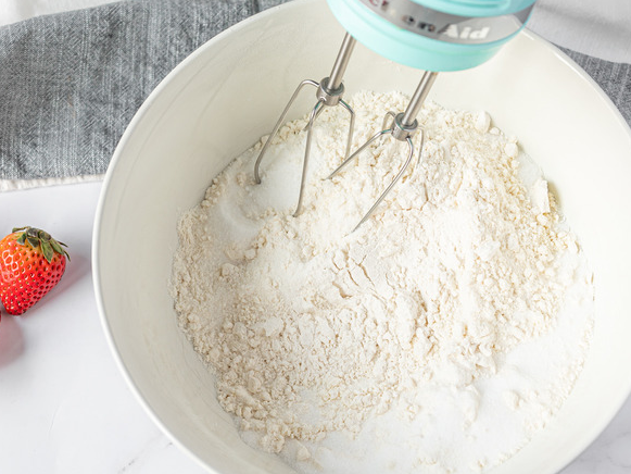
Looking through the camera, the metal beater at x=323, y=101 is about 40 centimetres away.
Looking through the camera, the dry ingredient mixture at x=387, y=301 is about 42 centimetres away.
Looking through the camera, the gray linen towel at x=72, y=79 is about 47 centimetres away.
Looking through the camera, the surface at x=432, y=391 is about 42 centimetres away.
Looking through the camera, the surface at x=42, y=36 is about 47 centimetres away.
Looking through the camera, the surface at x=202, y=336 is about 43 centimetres away.
